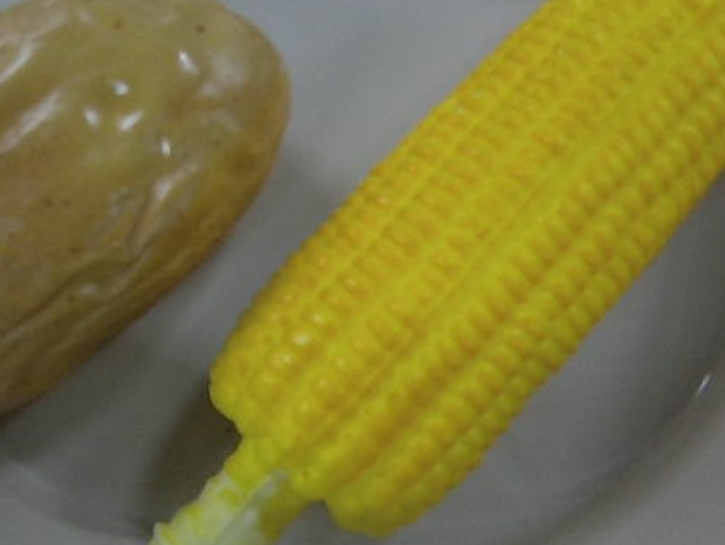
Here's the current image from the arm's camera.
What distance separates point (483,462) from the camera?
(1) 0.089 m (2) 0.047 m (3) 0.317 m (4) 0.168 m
(4) 0.168 m
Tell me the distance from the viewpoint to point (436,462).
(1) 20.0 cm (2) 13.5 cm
(2) 13.5 cm
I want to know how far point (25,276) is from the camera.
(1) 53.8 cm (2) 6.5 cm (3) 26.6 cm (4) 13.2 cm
(4) 13.2 cm
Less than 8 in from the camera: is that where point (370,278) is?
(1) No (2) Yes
(2) Yes
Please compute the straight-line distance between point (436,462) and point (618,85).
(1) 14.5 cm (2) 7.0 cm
(2) 7.0 cm
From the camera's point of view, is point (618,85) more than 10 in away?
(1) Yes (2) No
(2) No
